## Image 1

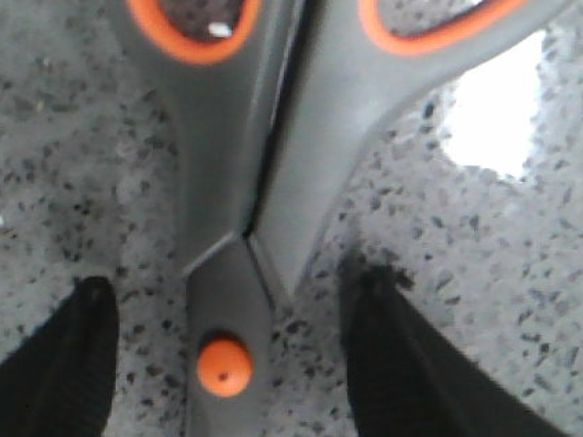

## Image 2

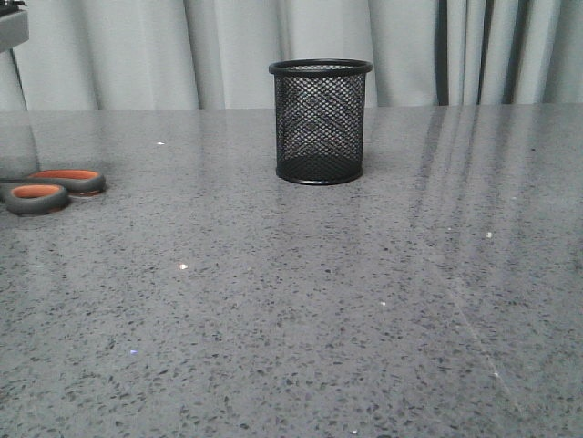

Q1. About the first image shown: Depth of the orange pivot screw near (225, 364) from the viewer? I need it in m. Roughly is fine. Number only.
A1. 0.12

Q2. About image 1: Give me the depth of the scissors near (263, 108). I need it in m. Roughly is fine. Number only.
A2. 0.12

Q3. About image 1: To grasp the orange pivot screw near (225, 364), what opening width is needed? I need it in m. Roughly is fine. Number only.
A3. 0.01

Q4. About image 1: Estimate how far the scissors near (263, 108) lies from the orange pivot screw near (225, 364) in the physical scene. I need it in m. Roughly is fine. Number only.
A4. 0.05

